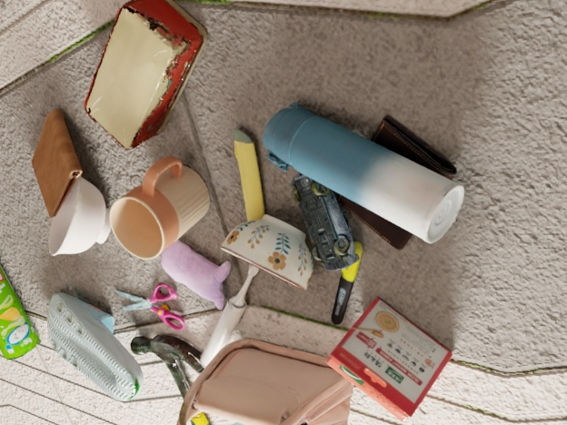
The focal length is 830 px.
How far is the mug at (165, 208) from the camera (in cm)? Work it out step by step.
Edge pixels: (121, 245), (197, 172)
Physical span across the view ~ 12.9 cm
Apparent span = sqrt((197 - 121)**2 + (245 - 172)**2) = 105 px
Distance from the camera = focal length * physical span / apparent span = 830 * 12.9 / 105 = 102.0 cm
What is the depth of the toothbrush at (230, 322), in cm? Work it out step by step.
Edge pixels: (256, 266), (205, 367)
Physical span across the view ~ 15.3 cm
Apparent span = sqrt((256 - 205)**2 + (367 - 266)**2) = 113 px
Distance from the camera = focal length * physical span / apparent span = 830 * 15.3 / 113 = 112.4 cm
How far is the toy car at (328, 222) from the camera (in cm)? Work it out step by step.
Edge pixels: (305, 176), (332, 270)
Physical span across the view ~ 11.1 cm
Apparent span = sqrt((332 - 305)**2 + (270 - 176)**2) = 98 px
Distance from the camera = focal length * physical span / apparent span = 830 * 11.1 / 98 = 94.0 cm
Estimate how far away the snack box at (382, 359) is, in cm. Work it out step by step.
Edge pixels: (349, 328), (430, 388)
Physical span across the view ~ 11.6 cm
Apparent span = sqrt((430 - 349)**2 + (388 - 328)**2) = 101 px
Distance from the camera = focal length * physical span / apparent span = 830 * 11.6 / 101 = 95.3 cm
